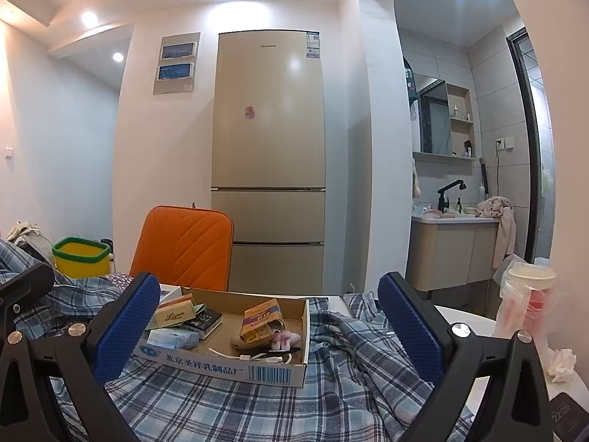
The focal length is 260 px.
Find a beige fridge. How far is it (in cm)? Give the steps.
Pixel: (268, 110)
Endpoints: (212, 162), (324, 162)
Apparent size = 324 - 212 = 112 px
Actual size ≈ 50.4 cm
Depth = focal length · actual size / apparent size = 260 · 50.4 / 112 = 117.0 cm
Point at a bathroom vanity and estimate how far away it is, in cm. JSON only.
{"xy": [451, 252], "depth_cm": 120.4}
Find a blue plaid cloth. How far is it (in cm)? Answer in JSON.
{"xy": [363, 391], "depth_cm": 22.3}
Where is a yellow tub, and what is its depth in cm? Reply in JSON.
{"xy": [78, 258], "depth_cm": 43.0}
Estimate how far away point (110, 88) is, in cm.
295.5
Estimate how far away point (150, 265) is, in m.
0.698
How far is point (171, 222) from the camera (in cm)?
70.4
